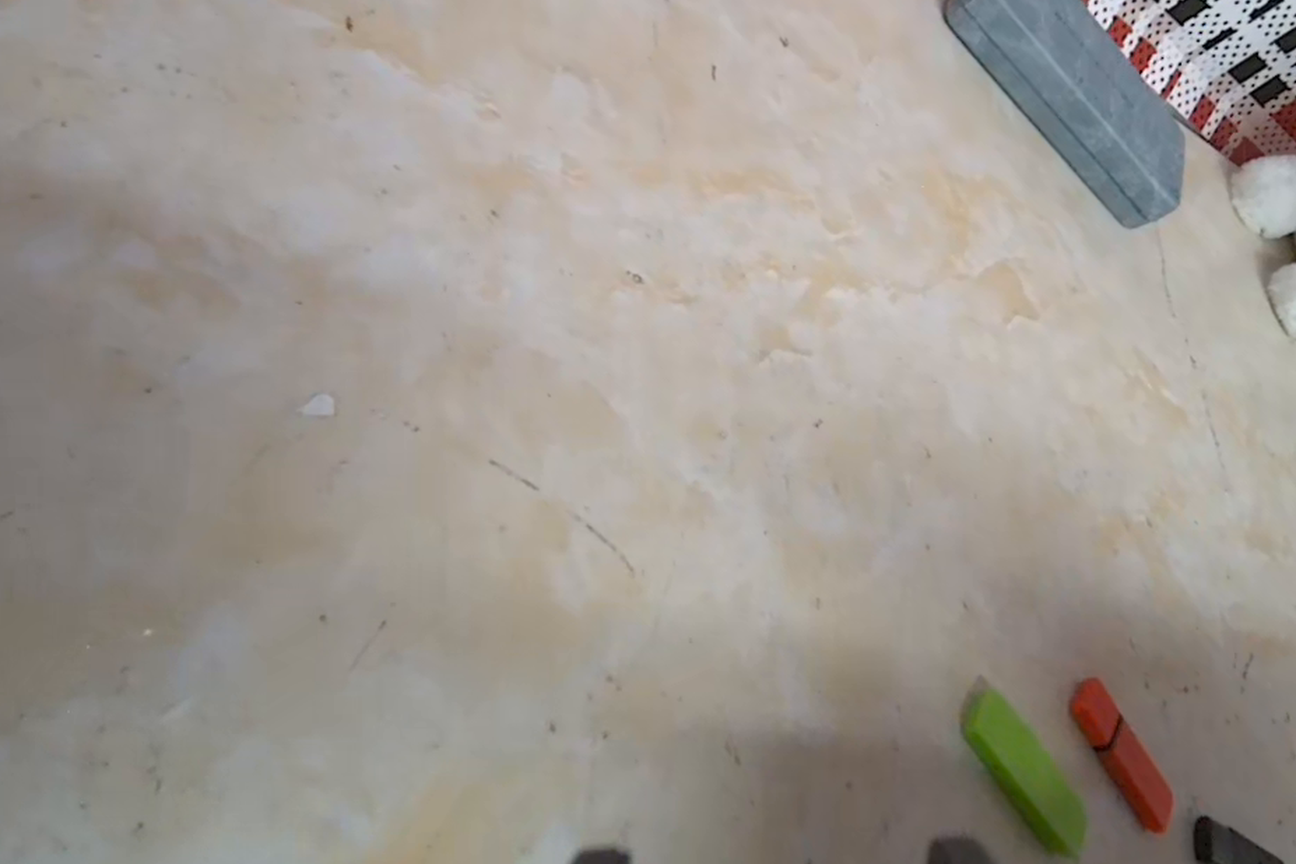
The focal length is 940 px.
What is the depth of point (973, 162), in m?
0.445
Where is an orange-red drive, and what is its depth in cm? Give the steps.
Location: (1099, 720)
Edges: (1077, 686), (1168, 825)
Apparent size = √((1168 − 1077)² + (825 − 686)²) = 166 px
Actual size ≈ 6.1 cm
Distance from the camera = focal length × actual size / apparent size = 940 × 6.1 / 166 = 34.5 cm
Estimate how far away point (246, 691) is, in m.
0.190
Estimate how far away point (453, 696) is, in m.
0.215
